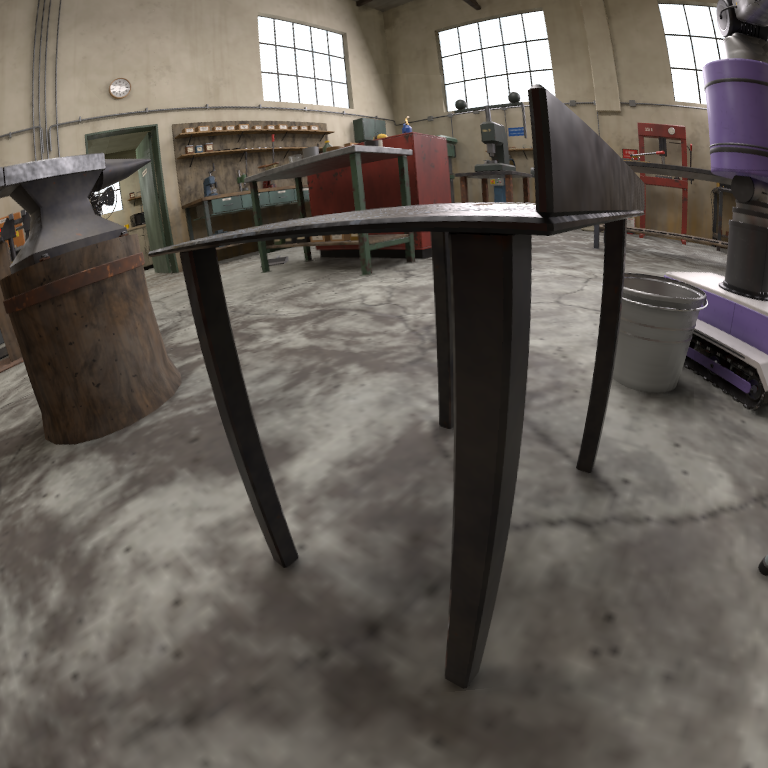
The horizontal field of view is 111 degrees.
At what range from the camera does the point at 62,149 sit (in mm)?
2915

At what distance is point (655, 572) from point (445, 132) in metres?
7.879

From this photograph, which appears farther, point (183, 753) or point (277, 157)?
point (277, 157)

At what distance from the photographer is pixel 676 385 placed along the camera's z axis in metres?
0.857

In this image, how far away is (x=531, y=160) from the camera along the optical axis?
568.9cm

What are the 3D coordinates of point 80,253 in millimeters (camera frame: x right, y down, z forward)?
(-769, -331, 756)

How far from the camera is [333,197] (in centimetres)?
321.6

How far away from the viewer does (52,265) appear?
711 mm

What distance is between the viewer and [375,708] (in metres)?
0.324

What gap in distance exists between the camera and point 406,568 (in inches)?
19.89

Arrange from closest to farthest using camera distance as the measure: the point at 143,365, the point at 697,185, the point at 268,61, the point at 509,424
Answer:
the point at 509,424, the point at 143,365, the point at 697,185, the point at 268,61

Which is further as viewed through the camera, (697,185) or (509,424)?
(697,185)

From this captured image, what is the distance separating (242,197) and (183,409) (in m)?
4.312

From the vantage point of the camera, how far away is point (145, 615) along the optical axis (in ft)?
1.396

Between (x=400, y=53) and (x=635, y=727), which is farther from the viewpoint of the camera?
(x=400, y=53)

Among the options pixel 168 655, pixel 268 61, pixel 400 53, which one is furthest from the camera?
pixel 400 53

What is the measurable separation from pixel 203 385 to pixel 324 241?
194.3 centimetres

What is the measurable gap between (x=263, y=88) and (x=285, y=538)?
6.669 meters

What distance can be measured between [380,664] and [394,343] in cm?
103.3

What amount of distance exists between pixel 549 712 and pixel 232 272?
3966mm

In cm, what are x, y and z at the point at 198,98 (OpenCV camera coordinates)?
(-253.6, -390.3, 399.5)

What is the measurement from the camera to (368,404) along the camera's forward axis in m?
0.941

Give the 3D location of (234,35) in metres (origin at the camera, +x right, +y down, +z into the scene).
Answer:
(-2.218, -5.170, 3.943)
